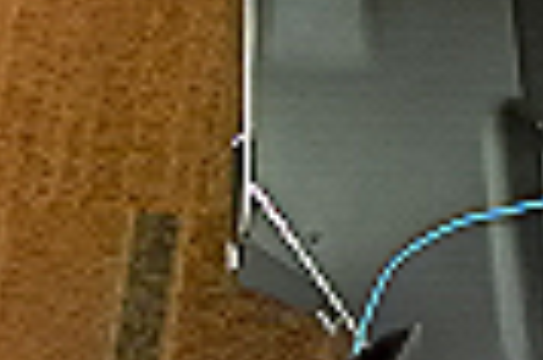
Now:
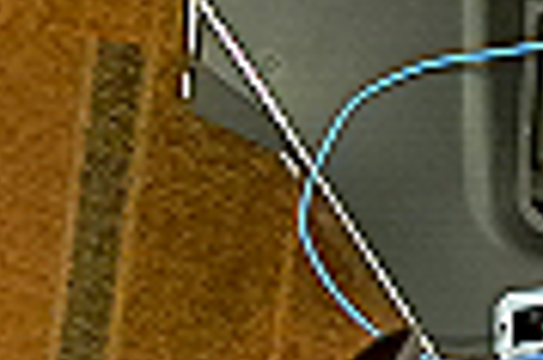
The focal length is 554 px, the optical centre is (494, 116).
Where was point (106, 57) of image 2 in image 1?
[144, 228]
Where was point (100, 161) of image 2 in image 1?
[135, 331]
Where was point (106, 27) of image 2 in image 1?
[144, 199]
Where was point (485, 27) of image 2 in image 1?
[507, 183]
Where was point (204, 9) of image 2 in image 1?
[255, 194]
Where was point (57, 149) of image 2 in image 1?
[94, 323]
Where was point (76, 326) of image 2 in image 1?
out of view
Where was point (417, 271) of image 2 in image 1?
out of view
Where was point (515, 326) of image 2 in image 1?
out of view
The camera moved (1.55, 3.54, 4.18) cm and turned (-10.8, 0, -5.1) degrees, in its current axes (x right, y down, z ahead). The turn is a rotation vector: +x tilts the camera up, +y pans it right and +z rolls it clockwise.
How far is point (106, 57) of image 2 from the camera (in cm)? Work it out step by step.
Same point in image 1: (144, 228)
Lens distortion: small
Without the rotation = (144, 228) rotated by (10.8, 0, 5.1) degrees = (145, 91)
Parallax in x = 145 − 106 = 39 px
Pixels from centre = 145 − 494 = -349 px
Depth = (focal length × move right − pixels from centre × move ahead) ÷ parallax = (554 × 1.55 − (-349) × 4.18) ÷ 39 = (858.7 − (-1458.82)) ÷ 39 = 2317.52 ÷ 39 = 59.4 cm
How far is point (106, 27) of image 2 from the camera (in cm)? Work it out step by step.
Same point in image 1: (144, 199)
Lens distortion: small
Without the rotation = (144, 199) rotated by (10.8, 0, 5.1) degrees = (144, 63)
Parallax in x = 144 − 106 = 38 px
Pixels from centre = 144 − 494 = -350 px
Depth = (focal length × move right − pixels from centre × move ahead) ÷ parallax = (554 × 1.55 − (-350) × 4.18) ÷ 38 = (858.7 − (-1463)) ÷ 38 = 2321.7 ÷ 38 = 61.1 cm
